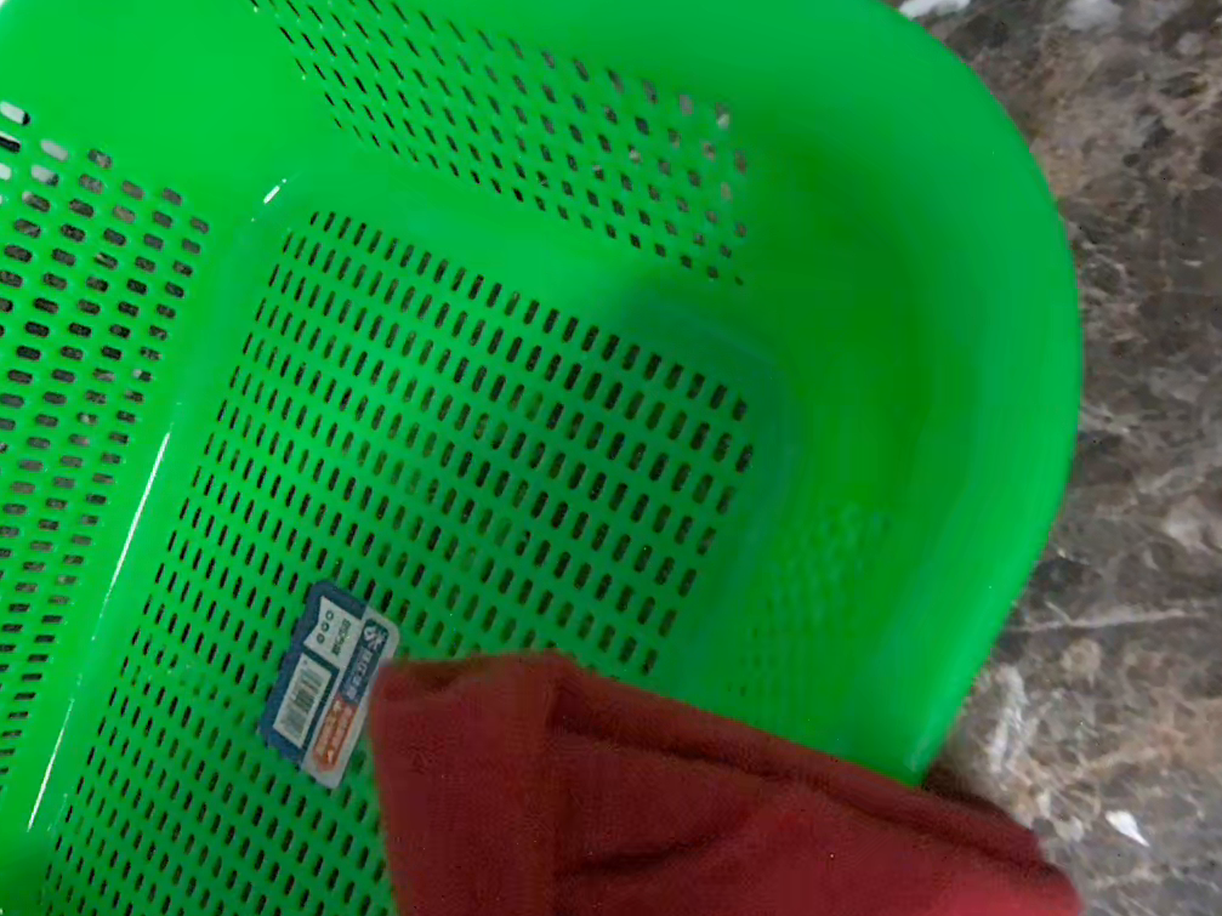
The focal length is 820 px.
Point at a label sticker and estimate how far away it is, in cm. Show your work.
Location: (347, 642)
Opposite edges: (294, 763), (362, 600)
Apparent span = √((362 − 294)² + (763 − 600)²) = 177 px
Real span ≈ 5.4 cm
Depth = focal length × real span ÷ apparent span = 820 × 5.4 ÷ 177 = 25.0 cm
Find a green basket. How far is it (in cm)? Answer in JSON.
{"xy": [444, 248], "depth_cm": 24.7}
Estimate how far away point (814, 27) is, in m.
0.125
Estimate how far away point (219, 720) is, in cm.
27.3
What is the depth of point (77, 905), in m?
0.295
